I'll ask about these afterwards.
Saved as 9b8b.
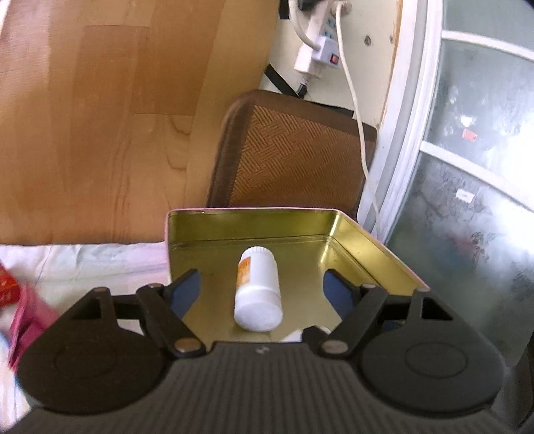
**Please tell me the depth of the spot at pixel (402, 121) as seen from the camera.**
approximately 46.4 cm

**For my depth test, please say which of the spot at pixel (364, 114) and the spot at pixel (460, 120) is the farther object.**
the spot at pixel (364, 114)

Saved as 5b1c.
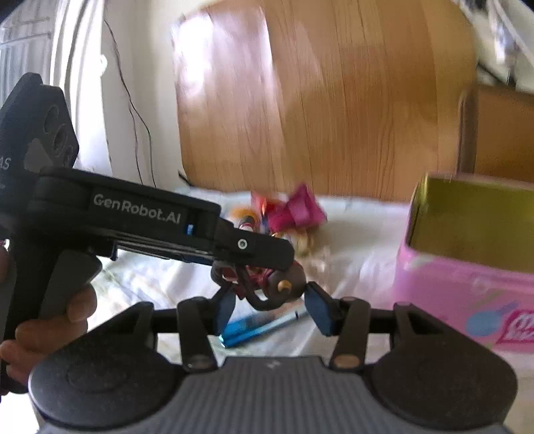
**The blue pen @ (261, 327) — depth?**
approximately 19.5 cm

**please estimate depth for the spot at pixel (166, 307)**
approximately 23.6 cm

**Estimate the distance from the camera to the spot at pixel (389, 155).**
approximately 42.5 cm

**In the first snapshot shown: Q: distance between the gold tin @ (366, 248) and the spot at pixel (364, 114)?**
approximately 29.9 cm

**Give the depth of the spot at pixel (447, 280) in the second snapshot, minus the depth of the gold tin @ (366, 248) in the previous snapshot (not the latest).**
-26.3 cm

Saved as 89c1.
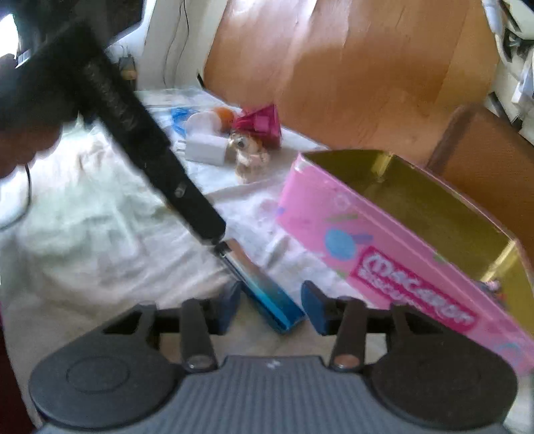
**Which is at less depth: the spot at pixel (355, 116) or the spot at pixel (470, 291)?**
the spot at pixel (470, 291)

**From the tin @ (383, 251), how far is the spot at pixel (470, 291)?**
approximately 7.5 cm

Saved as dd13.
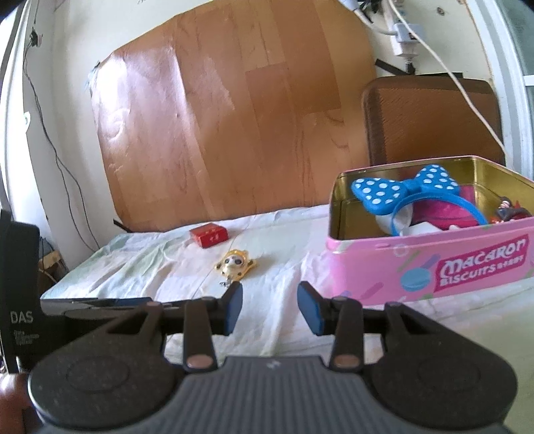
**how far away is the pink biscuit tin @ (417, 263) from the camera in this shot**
approximately 18.5 cm

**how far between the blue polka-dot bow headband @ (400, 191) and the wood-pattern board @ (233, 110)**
approximately 37.8 cm

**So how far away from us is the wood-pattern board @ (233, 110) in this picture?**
approximately 48.2 cm

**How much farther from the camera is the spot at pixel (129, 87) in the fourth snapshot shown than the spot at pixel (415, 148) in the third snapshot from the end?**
10.6 cm

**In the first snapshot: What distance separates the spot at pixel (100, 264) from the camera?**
approximately 29.3 cm

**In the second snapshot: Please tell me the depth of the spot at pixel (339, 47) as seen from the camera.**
approximately 36.4 cm

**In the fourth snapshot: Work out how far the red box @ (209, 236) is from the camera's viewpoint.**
approximately 44.8 cm

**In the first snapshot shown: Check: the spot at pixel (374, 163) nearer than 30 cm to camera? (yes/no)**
no

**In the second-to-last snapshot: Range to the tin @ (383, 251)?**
approximately 17.3 cm

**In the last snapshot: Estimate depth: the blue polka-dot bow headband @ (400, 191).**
approximately 28.5 cm

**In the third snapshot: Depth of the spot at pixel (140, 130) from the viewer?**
approximately 7.6 cm

